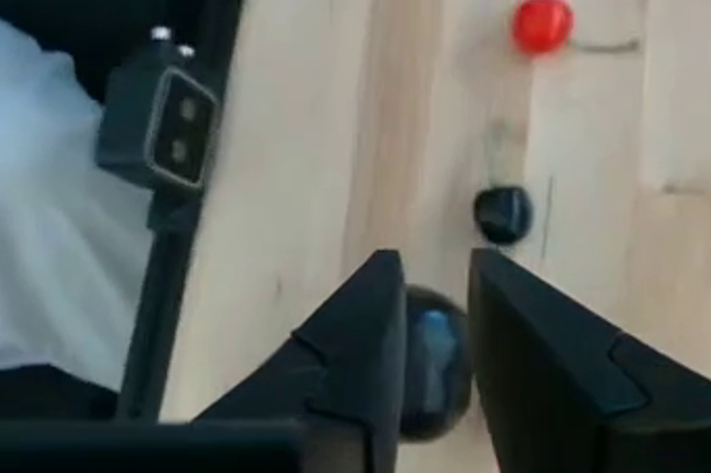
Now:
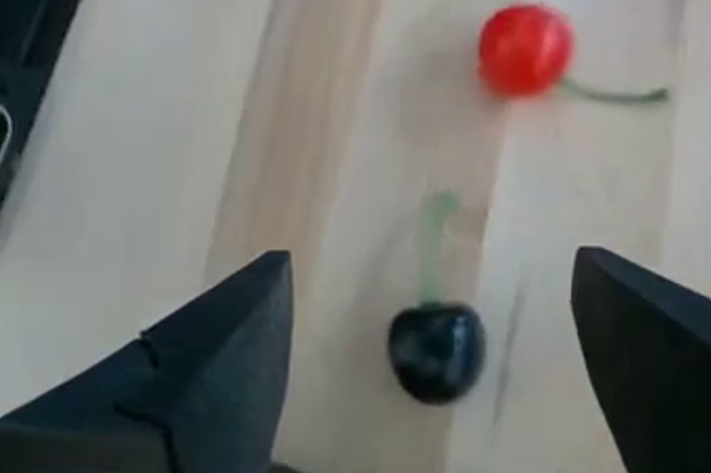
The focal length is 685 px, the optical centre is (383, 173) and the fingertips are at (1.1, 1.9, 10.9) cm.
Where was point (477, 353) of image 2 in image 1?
[528, 214]
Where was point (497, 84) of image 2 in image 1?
[526, 48]
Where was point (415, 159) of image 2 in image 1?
[477, 100]
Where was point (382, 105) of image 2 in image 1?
[451, 70]
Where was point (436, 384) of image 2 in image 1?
[505, 233]
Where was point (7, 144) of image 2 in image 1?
[215, 119]
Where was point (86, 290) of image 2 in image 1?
[277, 204]
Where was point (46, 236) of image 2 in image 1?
[245, 174]
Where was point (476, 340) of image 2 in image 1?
[527, 206]
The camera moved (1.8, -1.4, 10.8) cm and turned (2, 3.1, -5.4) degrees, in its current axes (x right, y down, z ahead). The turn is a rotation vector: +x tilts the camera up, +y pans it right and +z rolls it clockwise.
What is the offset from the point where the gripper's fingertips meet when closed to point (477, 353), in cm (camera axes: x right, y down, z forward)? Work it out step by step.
Match in image 1: (528, 214)
Lens distortion: small
Without the rotation = (528, 214) rotated by (-2, -3.1, 5.4) degrees = (485, 249)
Shift in y = 249 − 353 = -104 px
Pixels from centre = 249 − 173 = 76 px
Depth = (focal length × move down − pixels from centre × move ahead) / shift = (685 × (-1.4) − 76 × 10.8) / (-104) = (-959 − 820.8) / (-104) = -1779.8 / (-104) = 17.1 cm
Right of the camera = (x − centre x) × depth / focal length = (477 − 383) × 17.1 / 685 = 2.3 cm
Down from the camera = (y − centre y) × depth / focal length = (353 − 173) × 17.1 / 685 = 4.5 cm
From the fingertips = (right, down, depth) − fingertips = (2.3, 4.5, 17.1) − (1.1, 1.9, 10.9) = (1.2, 2.6, 6.2) cm
Between the fingers? no
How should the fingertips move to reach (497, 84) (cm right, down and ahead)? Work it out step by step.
Match in image 1: (526, 48)
Lens distortion: small
Without the rotation = (526, 48) rotated by (-2, -3.1, 5.4) degrees = (497, 86)
Shift in y = 86 − 84 = 2 px, too small to triangulate
Depth ≈ 18.9 cm
Right of the camera = (x − centre x) × depth / focal length = (497 − 383) × 18.9 / 685 = 3.1 cm
Down from the camera = (y − centre y) × depth / focal length = (84 − 173) × 18.9 / 685 = -2.5 cm
From the fingertips = (right, down, depth) − fingertips = (3.1, -2.5, 18.9) − (1.1, 1.9, 10.9) = (2.0, -4.4, 8.0) cm
Between the fingers? no
